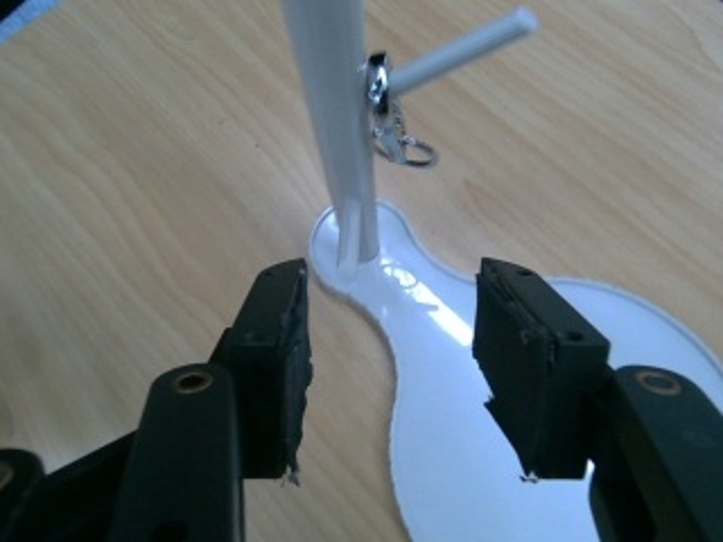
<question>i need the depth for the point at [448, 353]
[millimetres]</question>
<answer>252 millimetres or so.</answer>
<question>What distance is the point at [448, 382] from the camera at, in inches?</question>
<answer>The depth is 9.7 inches.</answer>
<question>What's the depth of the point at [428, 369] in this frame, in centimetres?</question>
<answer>24.9 centimetres, roughly.</answer>
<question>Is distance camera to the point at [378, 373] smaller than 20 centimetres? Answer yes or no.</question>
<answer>No</answer>
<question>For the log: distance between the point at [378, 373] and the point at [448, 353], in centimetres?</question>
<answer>Straight line: 3.9 centimetres.</answer>
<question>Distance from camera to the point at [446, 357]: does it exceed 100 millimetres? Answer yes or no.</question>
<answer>Yes</answer>
